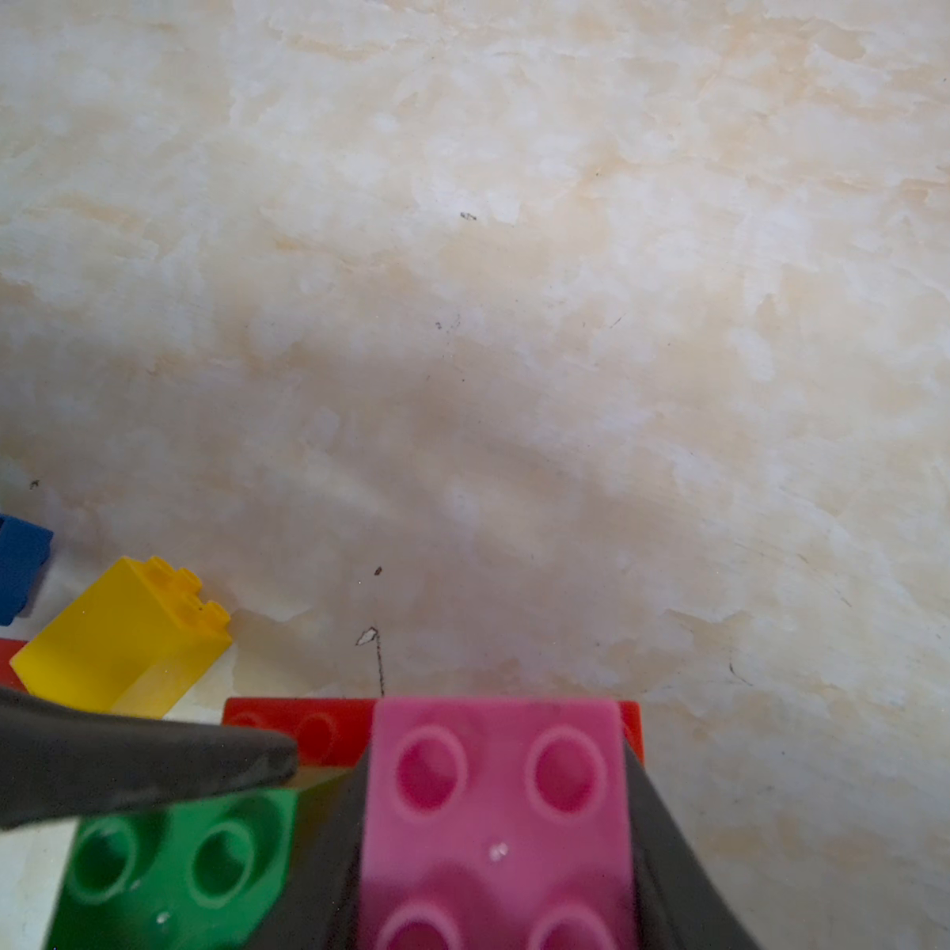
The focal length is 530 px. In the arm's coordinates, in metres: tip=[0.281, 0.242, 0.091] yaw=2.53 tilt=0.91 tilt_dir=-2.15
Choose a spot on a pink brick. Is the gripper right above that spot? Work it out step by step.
Pink brick: at (497, 822)
Spot straight below the gripper: (500, 760)
Offset right in the picture ≈ 0.001 m
Offset up in the picture ≈ -0.004 m
Picture right, in the arm's axes = (cos(yaw), sin(yaw)) = (cos(2.53), sin(2.53)) = (-0.819, 0.574)
Picture up, in the arm's axes = (-sin(yaw), cos(yaw)) = (-0.574, -0.819)
Move = offset right × picture right + offset up × picture up = 0.001 × (-0.819, 0.574) + (-0.004) × (-0.574, -0.819) = (0.001, 0.004) m
New position = tip + move = (0.281, 0.242) + (0.001, 0.004) = (0.282, 0.246) m
Length of the move = √(0.001² + 0.004²) = 0.004 m
Lined up (within 0.02 m)? 0.004 < 0.02, so yes
